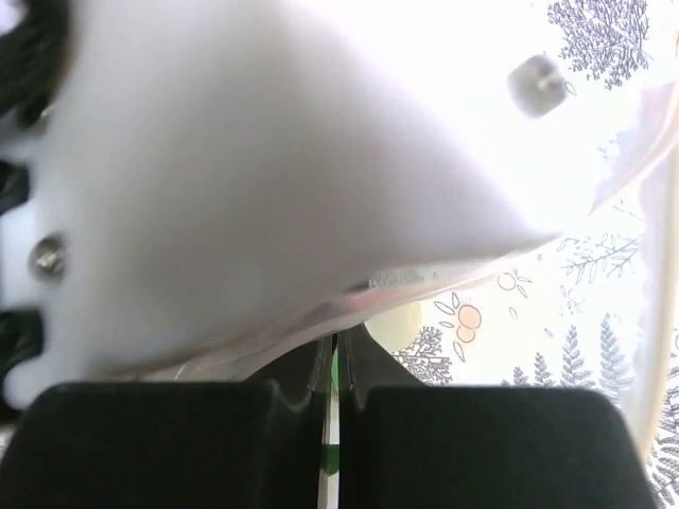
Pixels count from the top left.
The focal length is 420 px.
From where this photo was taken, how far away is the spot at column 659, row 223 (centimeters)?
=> 20.0
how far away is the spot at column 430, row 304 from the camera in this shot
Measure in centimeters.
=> 18.3
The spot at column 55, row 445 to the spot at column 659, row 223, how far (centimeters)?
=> 24.6
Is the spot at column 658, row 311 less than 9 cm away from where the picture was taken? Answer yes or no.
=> no
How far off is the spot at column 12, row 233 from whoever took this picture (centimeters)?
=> 5.2
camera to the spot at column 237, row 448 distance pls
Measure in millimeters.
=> 31
